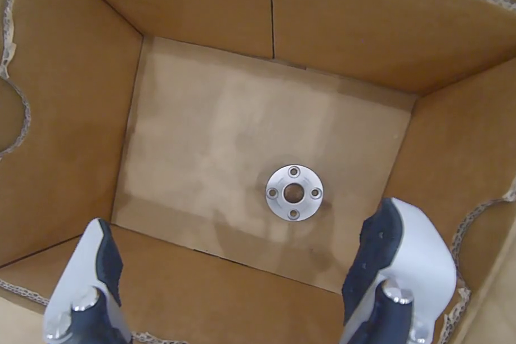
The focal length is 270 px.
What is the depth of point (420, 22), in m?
0.134
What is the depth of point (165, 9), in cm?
21.0
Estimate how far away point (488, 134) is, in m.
0.148
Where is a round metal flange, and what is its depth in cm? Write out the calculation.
Pixel: (293, 192)
Edges: (267, 184), (321, 202)
Size in the image = √((321 − 267)² + (202 − 184)²) = 57 px
Physical size ≈ 5.6 cm
Depth = focal length × physical size / size in the image = 270 × 5.6 / 57 = 26.5 cm
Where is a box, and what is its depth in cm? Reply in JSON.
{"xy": [135, 76], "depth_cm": 29.2}
